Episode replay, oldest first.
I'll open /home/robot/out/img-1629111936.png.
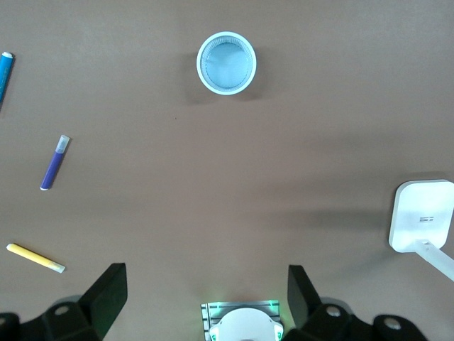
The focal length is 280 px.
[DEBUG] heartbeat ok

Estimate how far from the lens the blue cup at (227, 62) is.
499 mm.
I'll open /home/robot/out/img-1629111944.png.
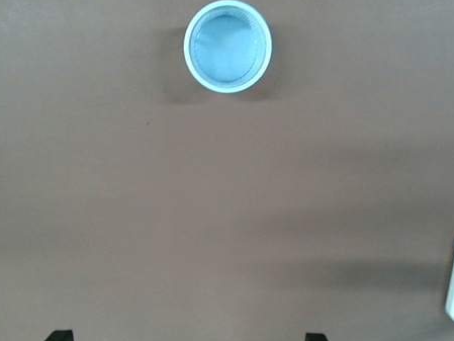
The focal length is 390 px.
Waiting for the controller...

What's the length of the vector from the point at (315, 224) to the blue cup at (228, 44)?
277 mm.
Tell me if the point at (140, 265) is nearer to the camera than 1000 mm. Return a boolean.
True
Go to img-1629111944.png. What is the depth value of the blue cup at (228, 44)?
499 mm.
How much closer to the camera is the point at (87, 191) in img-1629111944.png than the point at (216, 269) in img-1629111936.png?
101 mm.
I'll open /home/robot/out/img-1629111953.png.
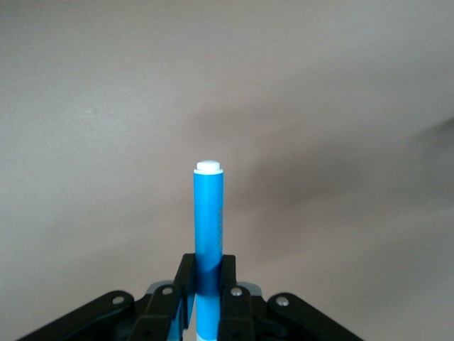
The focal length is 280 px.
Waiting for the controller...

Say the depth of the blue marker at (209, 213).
141 mm.
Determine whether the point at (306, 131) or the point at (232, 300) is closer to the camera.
The point at (232, 300).
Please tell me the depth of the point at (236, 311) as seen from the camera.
103 mm.
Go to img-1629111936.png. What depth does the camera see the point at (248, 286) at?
664 mm.
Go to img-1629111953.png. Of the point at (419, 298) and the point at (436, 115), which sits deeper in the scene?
The point at (419, 298).
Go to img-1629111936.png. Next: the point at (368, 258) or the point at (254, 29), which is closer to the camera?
The point at (254, 29).
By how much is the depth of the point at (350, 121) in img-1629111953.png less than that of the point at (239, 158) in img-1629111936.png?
289 mm.
